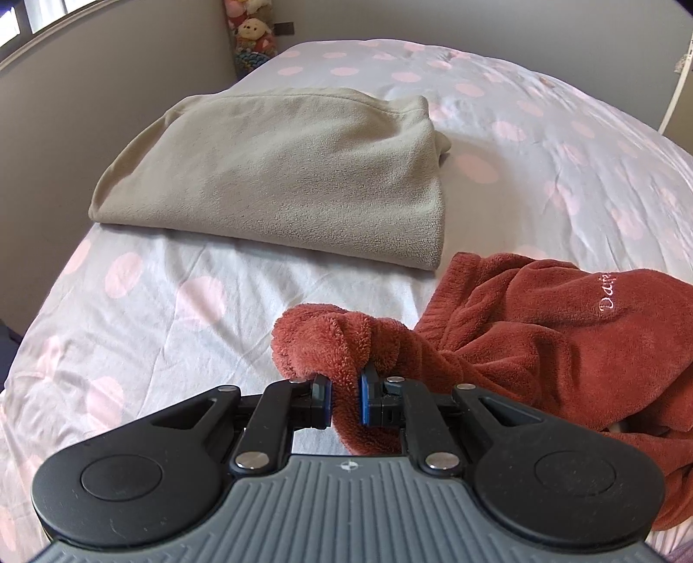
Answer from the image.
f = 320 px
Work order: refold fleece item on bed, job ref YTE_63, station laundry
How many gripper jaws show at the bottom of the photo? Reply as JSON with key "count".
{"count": 2}
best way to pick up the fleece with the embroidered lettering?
Pinch a thick fold, lift slowly
Tell me the distance from the camera to the rust-red fleece garment at 541,338.
approximately 0.233m
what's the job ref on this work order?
YTE_63
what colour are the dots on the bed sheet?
The dots are pale pink.
How far is the folded beige fleece at 286,173 away from the surface at 599,303?
approximately 0.351m
